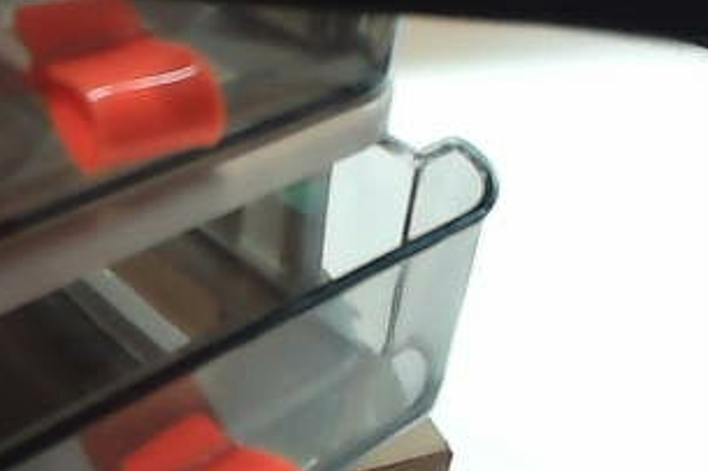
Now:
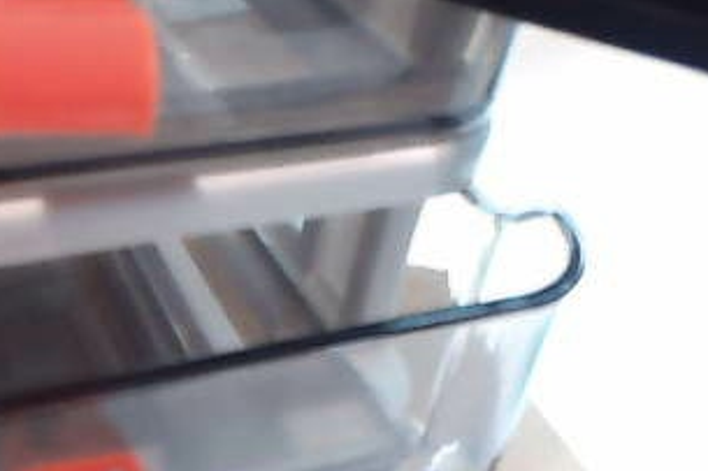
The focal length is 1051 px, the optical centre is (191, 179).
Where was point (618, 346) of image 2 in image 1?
[506, 273]
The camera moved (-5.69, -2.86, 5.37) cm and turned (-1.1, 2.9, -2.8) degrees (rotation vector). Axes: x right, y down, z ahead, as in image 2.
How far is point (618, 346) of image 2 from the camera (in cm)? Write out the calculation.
Same point in image 1: (506, 273)
Lens distortion: small
Corrected for the turn = (506, 273) rotated by (1.1, -2.9, 2.8) degrees = (444, 265)
Disparity in x = 444 − 618 = -174 px
Pixels from centre = 444 − 191 = 253 px
Depth = (focal length × move right − pixels from centre × move ahead) / disparity = (1051 × (-5.69) − 253 × 5.37) / (-174) = (-5980.19 − 1358.61) / (-174) = -7338.8 / (-174) = 42.2 cm
